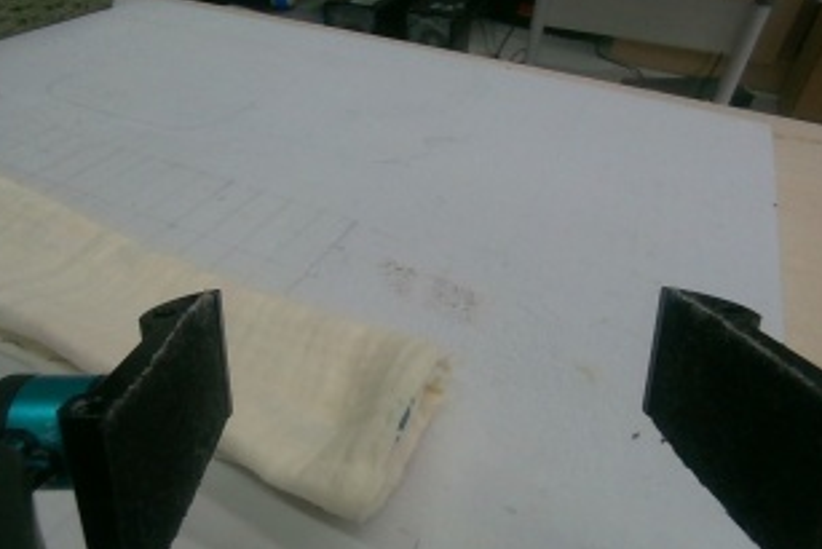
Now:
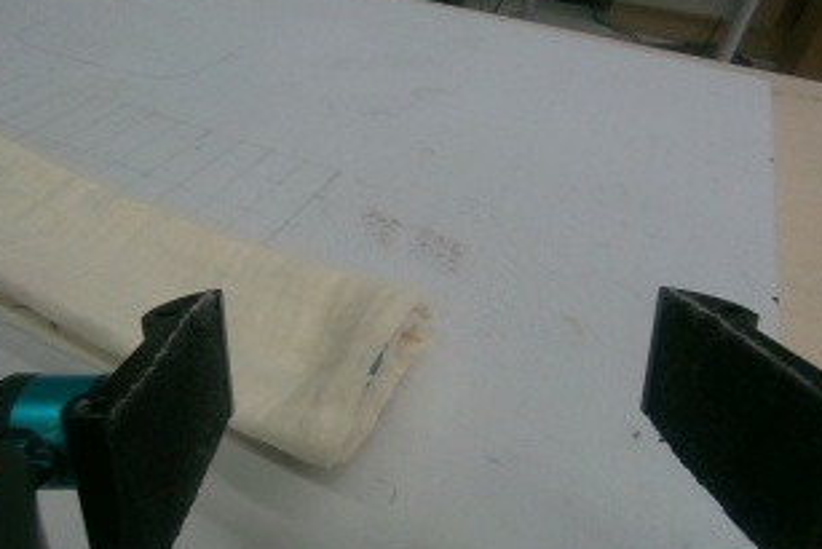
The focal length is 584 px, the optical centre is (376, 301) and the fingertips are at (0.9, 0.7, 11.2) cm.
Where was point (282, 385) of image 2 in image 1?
[314, 439]
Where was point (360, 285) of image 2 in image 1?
[384, 338]
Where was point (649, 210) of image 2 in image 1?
[657, 256]
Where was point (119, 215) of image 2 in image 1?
[150, 269]
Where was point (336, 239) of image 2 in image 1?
[355, 289]
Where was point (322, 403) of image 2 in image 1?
[354, 458]
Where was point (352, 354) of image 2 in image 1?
[380, 409]
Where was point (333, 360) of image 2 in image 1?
[362, 414]
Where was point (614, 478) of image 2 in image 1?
[630, 527]
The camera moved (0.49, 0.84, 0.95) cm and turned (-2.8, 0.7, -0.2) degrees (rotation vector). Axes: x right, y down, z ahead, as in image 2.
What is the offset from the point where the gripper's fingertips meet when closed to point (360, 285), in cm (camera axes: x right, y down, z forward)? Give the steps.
In image 1: (384, 338)
Lens distortion: small
Corrected for the turn = (384, 338) rotated by (2.8, -0.7, 0.2) degrees = (377, 309)
Shift in y = 309 - 285 = 24 px
Pixels from centre = 309 - 301 = 8 px
Depth = (focal length * move down - pixels from centre * move ahead) / shift = (584 * 0.84 - 8 * 0.95) / 24 = (490.56 - 7.6) / 24 = 482.96 / 24 = 20.1 cm
Right of the camera = (x - centre x) * depth / focal length = (360 - 376) * 20.1 / 584 = -0.6 cm
Down from the camera = (y - centre y) * depth / focal length = (285 - 301) * 20.1 / 584 = -0.6 cm
Offset = (right, down, depth) - fingertips = (-0.6, -0.6, 20.1) - (0.9, 0.7, 11.2) = (-1.5, -1.3, 8.9) cm
Between the fingers? no
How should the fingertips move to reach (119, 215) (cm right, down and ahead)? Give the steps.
In image 1: (150, 269)
Lens distortion: small
Corrected for the turn = (150, 269) rotated by (2.8, -0.7, 0.2) degrees = (141, 239)
Shift in y = 239 - 215 = 24 px
Pixels from centre = 239 - 301 = -62 px
Depth = (focal length * move down - pixels from centre * move ahead) / shift = (584 * 0.84 - (-62) * 0.95) / 24 = (490.56 - (-58.9)) / 24 = 549.46 / 24 = 22.9 cm
Right of the camera = (x - centre x) * depth / focal length = (119 - 376) * 22.9 / 584 = -10.1 cm
Down from the camera = (y - centre y) * depth / focal length = (215 - 301) * 22.9 / 584 = -3.4 cm
Offset = (right, down, depth) - fingertips = (-10.1, -3.4, 22.9) - (0.9, 0.7, 11.2) = (-11.0, -4.1, 11.7) cm
Between the fingers? no
